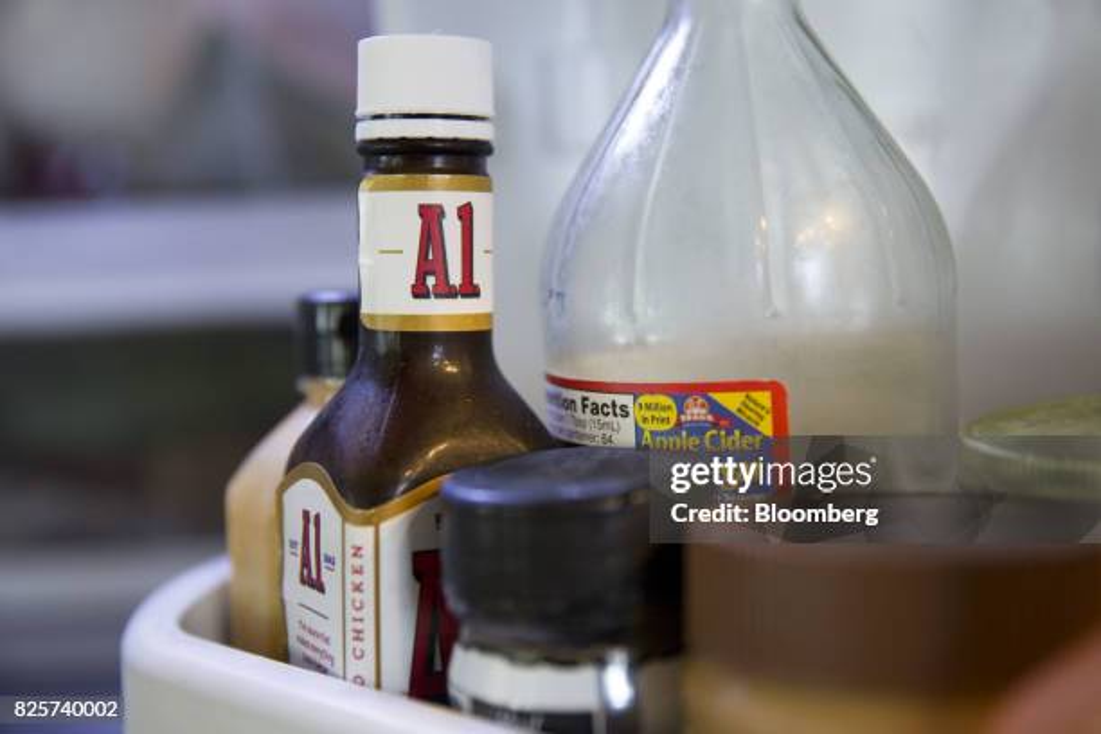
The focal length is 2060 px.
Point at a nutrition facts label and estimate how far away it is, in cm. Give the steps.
Location: (668, 414)
Endpoints: (547, 411), (787, 416)
Size in the image = √((787 − 547)² + (416 − 411)²) = 240 px
Real size ≈ 5.5 cm
Depth = focal length × real size ÷ size in the image = 2060 × 5.5 ÷ 240 = 47.2 cm
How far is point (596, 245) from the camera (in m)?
0.527
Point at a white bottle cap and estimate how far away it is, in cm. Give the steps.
Location: (425, 89)
Endpoints: (358, 87), (492, 89)
Size in the image = √((492 − 358)² + (89 − 87)²) = 134 px
Real size ≈ 3.0 cm
Depth = focal length × real size ÷ size in the image = 2060 × 3.0 ÷ 134 = 46.1 cm
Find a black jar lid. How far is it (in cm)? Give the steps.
Location: (560, 551)
Endpoints: (445, 513), (679, 590)
Size in the image = √((679 − 445)² + (590 − 513)²) = 246 px
Real size ≈ 5.1 cm
Depth = focal length × real size ÷ size in the image = 2060 × 5.1 ÷ 246 = 42.7 cm
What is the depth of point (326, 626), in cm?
47.9
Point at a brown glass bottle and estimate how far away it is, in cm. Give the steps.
Location: (405, 376)
Endpoints: (362, 684), (443, 36)
Size in the image = √((443 − 362)² + (684 − 36)²) = 653 px
Real size ≈ 15.0 cm
Depth = focal length × real size ÷ size in the image = 2060 × 15.0 ÷ 653 = 47.3 cm
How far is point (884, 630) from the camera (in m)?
0.409
